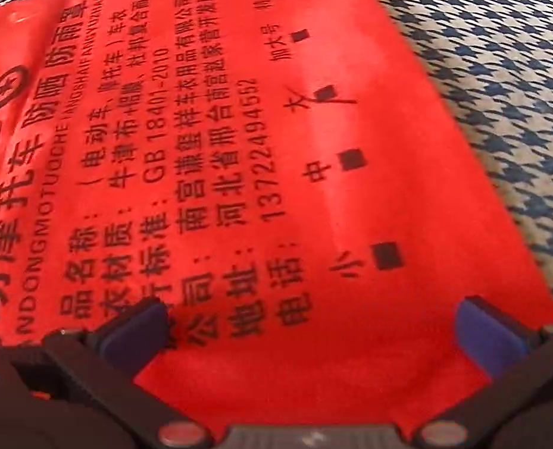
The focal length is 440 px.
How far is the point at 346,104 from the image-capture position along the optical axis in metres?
0.218

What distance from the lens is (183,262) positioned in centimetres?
17.2

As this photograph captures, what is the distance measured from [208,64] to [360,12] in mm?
106

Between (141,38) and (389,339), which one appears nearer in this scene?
(389,339)

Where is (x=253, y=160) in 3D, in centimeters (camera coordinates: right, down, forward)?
(-1.1, -3.0, 20.5)

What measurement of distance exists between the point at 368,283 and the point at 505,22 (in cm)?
25.7

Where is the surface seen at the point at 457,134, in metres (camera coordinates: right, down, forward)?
(0.087, -0.043, 0.199)

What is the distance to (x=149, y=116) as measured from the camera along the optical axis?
226mm

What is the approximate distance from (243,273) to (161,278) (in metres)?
0.033

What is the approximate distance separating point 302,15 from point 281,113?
0.323 feet

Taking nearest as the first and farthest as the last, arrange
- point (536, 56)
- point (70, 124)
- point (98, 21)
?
point (70, 124) < point (536, 56) < point (98, 21)

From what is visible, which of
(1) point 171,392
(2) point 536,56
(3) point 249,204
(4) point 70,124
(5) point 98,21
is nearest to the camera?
(1) point 171,392

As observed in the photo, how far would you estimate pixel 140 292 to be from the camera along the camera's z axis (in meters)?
0.166

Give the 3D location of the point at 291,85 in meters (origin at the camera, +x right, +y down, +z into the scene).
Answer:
(0.008, -0.076, 0.234)

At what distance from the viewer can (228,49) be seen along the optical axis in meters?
0.261

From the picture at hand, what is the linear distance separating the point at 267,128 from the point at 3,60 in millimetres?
227

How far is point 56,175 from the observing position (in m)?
0.205

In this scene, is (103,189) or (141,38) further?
(141,38)

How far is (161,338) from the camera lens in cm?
13.1

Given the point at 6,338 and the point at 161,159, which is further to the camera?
the point at 161,159

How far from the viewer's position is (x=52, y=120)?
231 millimetres

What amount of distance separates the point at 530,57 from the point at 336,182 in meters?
0.191

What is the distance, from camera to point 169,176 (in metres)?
0.201
